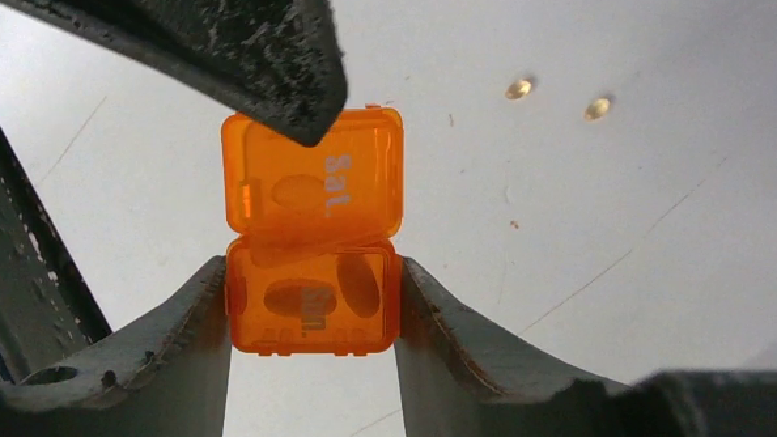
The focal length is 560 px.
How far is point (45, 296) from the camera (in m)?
0.35
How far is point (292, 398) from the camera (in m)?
0.33
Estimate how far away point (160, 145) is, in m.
0.35
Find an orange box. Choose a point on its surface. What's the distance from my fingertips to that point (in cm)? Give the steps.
Where the fingertips would meet: at (315, 267), depth: about 14.9 cm
Orange box: at (318, 304), depth: about 12.8 cm
Forward = object depth - fingertip depth = 12.8 - 14.9 = -2.1 cm
Right of the fingertips: about 0.1 cm
Down from the fingertips: about 0.6 cm
Total distance = sqrt(forward^2 + right^2 + down^2) = sqrt((-2.1)^2 + 0.1^2 + 0.6^2) = 2.2 cm
